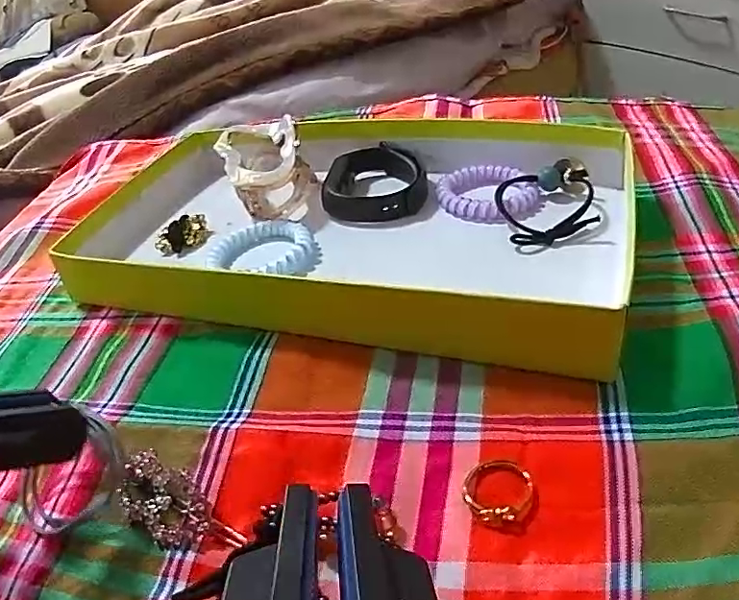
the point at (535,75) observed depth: 86.1 cm.
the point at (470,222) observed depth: 28.6 cm.
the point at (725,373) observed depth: 18.9 cm.
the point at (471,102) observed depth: 40.9 cm.
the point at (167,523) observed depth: 17.2 cm.
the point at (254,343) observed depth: 24.4 cm.
